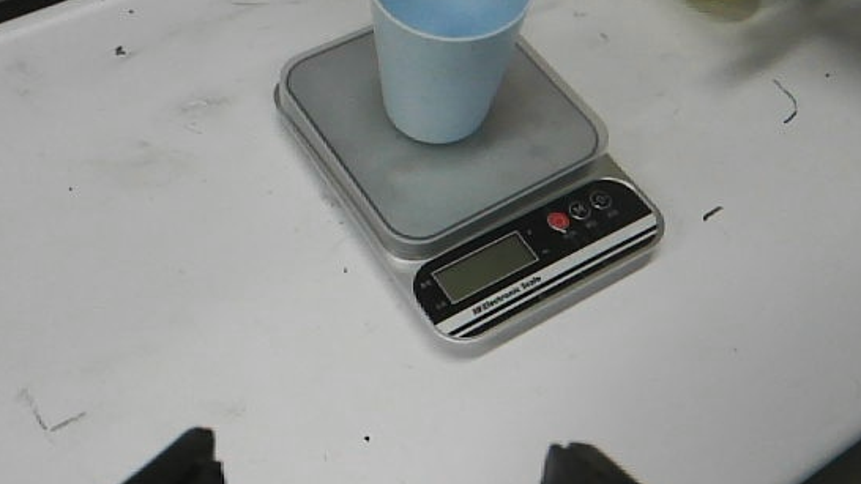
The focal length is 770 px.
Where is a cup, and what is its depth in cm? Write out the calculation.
Pixel: (450, 92)
Opposite edges: (377, 56), (511, 56)
Size in the image = 511 - 377 = 134 px
Physical size: about 6.4 cm
Depth = focal length * physical size / size in the image = 770 * 6.4 / 134 = 36.8 cm
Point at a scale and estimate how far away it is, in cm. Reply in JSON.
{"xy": [499, 226], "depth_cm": 41.0}
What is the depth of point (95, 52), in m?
0.49
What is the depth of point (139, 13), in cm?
50.8
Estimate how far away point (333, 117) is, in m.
0.42
